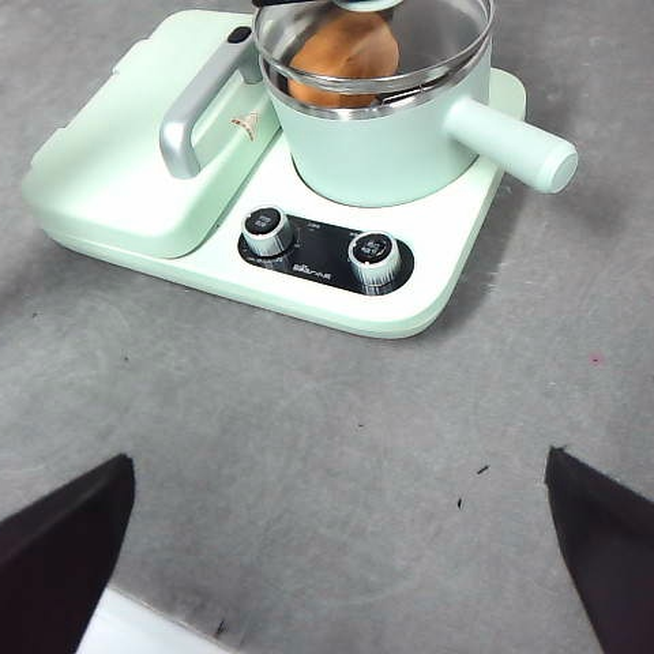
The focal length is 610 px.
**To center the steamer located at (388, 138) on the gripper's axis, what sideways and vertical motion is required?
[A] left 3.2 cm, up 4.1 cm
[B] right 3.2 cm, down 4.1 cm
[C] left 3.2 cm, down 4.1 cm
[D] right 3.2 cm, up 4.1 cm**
D

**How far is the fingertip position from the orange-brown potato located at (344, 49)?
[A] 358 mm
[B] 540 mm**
A

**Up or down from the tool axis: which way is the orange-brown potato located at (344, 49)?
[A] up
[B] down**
A

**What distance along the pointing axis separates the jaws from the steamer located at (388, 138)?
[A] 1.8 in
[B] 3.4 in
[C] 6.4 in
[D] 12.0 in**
D

